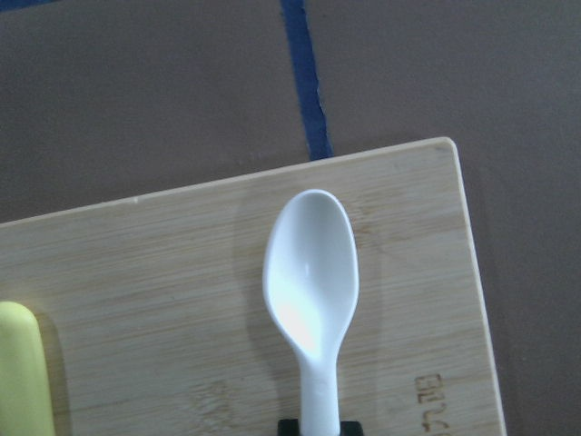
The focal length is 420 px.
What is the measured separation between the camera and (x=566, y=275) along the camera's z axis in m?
0.175

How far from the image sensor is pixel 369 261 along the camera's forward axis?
160mm

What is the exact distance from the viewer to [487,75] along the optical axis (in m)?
0.174

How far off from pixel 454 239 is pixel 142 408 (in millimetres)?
134

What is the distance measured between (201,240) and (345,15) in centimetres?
10.8

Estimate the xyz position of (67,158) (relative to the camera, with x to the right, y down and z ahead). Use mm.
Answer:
(-91, -25, 172)

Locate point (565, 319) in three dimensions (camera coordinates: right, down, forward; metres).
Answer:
(0.114, 0.041, 0.175)

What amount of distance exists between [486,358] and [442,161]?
3.07 inches

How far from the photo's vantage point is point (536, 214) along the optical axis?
0.175 meters

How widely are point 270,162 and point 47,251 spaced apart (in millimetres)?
91

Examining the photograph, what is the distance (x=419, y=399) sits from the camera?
16.2cm

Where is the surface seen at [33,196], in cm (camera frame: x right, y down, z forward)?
(-10.5, -1.0, 17.2)

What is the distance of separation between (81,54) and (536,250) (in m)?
0.204

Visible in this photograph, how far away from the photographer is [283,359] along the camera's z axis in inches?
6.31

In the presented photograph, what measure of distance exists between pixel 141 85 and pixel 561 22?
17.5 centimetres

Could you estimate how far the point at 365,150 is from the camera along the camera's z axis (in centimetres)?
17.4

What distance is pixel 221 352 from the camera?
0.160 m

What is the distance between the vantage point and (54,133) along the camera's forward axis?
17.2 centimetres
